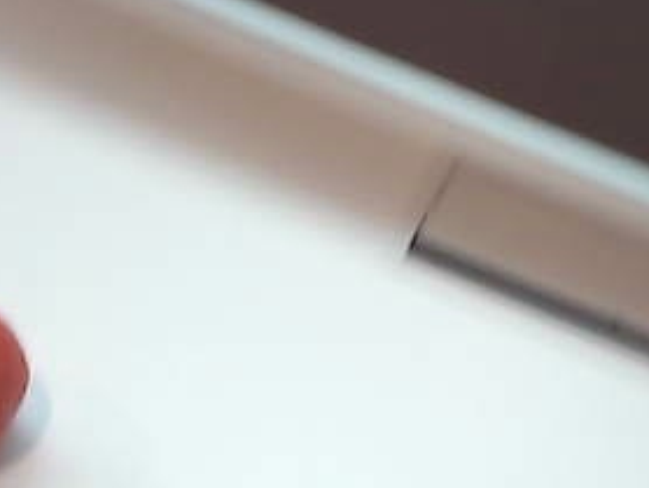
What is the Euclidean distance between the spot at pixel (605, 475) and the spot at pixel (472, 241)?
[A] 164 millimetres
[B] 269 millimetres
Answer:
A
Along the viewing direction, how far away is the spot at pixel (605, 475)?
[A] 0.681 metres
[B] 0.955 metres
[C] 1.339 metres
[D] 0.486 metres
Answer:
D
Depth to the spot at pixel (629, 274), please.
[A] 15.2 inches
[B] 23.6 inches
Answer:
B
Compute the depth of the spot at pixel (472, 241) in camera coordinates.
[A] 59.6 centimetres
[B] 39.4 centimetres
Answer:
A
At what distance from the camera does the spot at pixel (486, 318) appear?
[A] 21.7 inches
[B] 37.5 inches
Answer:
A
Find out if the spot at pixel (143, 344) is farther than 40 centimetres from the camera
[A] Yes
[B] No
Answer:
A
